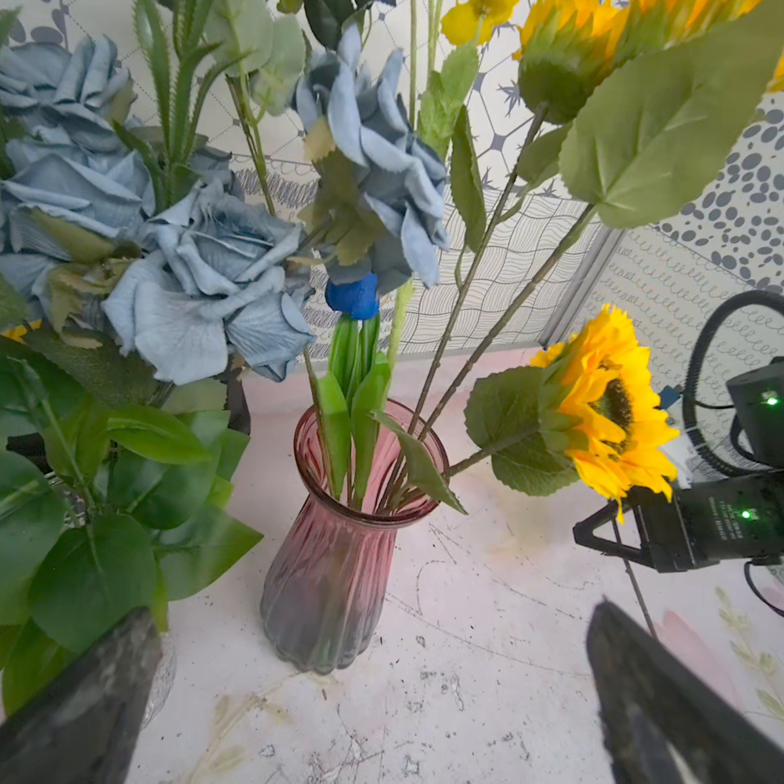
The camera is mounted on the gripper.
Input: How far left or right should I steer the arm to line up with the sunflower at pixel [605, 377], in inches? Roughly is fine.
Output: right by 4in
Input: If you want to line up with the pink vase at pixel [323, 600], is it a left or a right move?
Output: left
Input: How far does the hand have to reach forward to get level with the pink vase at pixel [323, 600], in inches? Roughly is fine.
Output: 6in
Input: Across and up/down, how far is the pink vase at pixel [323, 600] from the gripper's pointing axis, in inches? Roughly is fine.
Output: left by 1in / down by 7in
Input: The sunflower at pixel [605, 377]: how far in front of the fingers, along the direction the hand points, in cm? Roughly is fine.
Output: 10cm
